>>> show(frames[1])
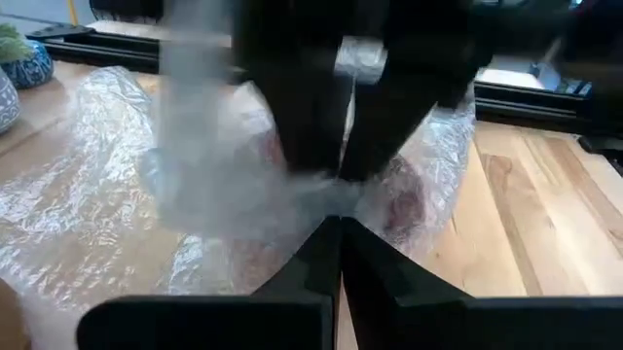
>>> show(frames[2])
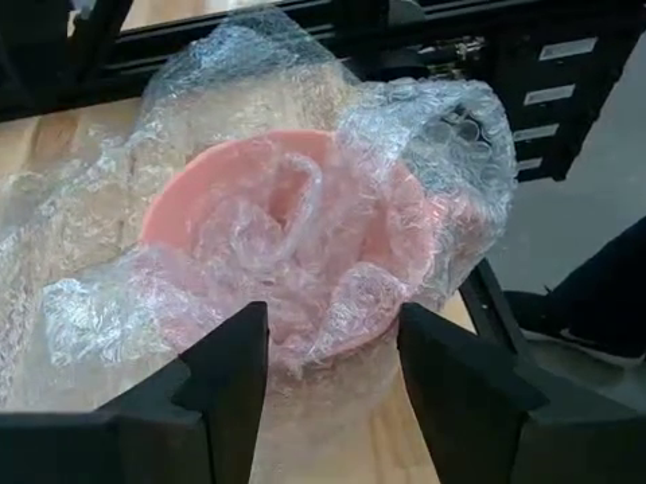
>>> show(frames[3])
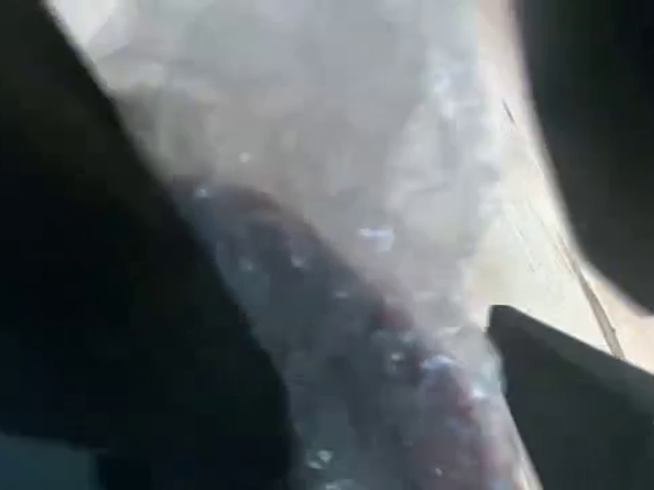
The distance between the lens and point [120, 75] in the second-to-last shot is 33.5 centimeters.
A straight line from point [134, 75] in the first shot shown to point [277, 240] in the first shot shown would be 40.2 centimeters long.
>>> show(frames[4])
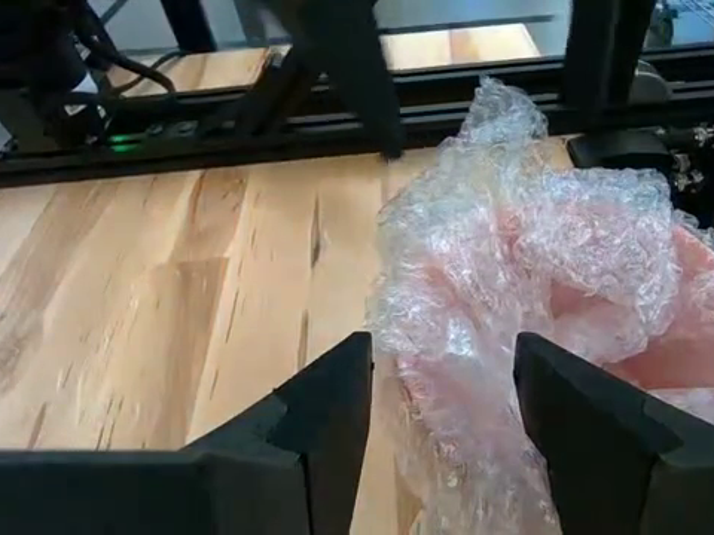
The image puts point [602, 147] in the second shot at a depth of 120.7 centimeters.
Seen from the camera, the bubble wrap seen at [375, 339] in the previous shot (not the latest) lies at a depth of 12.5 centimeters.
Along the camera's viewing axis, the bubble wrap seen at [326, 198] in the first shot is 12.3 centimeters out.
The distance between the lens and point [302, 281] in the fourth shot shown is 26.1 centimeters.
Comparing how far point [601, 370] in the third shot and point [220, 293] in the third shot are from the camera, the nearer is point [601, 370] in the third shot.
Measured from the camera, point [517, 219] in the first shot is 25.1 centimeters away.
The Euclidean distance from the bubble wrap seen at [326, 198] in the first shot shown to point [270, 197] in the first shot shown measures 2.5 centimeters.
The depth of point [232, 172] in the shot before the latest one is 12.5 centimeters.
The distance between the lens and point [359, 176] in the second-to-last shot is 12.8 centimeters.
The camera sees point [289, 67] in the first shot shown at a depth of 9.8 centimeters.
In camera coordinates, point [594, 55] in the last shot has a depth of 27.8 centimeters.
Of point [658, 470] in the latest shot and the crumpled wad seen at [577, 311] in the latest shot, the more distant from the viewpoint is the crumpled wad seen at [577, 311] in the latest shot.
